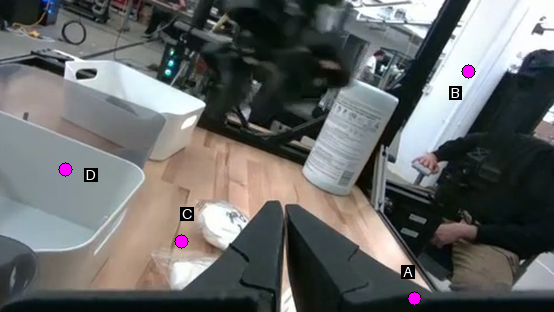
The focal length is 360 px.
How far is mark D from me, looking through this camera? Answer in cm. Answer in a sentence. From the viewpoint of this photo, mark D is 34.3 centimeters away.
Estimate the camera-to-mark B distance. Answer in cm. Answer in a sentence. From where the picture was taken, mark B is about 400.8 centimeters away.
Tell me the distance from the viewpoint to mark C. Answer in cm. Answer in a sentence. The camera is separated from mark C by 40.8 centimeters.
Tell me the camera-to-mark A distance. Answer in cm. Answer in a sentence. From the viewpoint of this photo, mark A is 3.9 centimeters away.
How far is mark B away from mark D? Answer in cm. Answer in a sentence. The distance from mark B to mark D is 442.3 centimeters.
